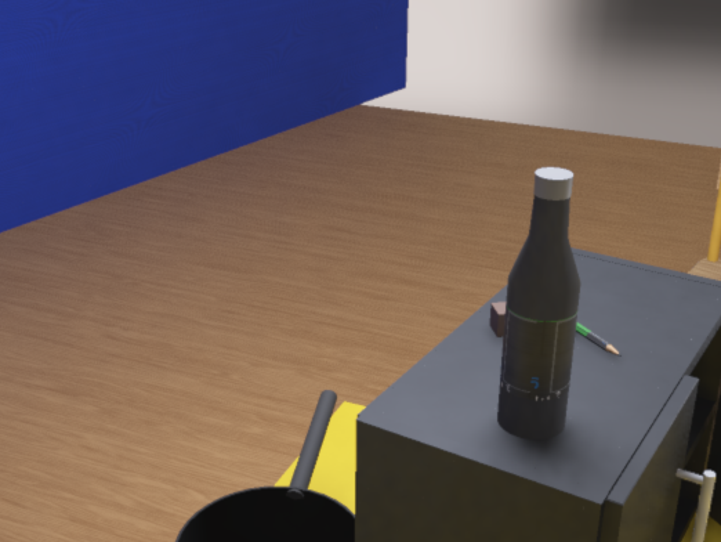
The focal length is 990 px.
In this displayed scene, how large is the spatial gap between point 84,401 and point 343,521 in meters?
1.89

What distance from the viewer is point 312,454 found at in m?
1.16

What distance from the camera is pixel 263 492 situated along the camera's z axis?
1.11 m

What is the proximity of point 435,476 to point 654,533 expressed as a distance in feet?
0.77

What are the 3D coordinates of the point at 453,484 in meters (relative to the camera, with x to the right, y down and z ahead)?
(0.080, 0.182, 0.843)

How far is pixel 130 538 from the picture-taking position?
2.28 meters

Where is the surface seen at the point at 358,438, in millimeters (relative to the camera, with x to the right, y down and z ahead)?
(-2, 150, 884)

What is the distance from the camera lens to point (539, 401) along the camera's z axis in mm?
835

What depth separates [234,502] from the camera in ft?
3.63

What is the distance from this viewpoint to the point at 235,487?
2454mm

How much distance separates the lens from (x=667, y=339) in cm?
102.0

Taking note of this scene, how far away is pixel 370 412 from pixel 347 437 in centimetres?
53.2

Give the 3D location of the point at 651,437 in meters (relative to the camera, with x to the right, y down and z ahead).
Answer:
(0.253, 0.145, 0.855)

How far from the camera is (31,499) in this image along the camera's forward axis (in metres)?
2.40

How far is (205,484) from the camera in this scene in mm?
2463
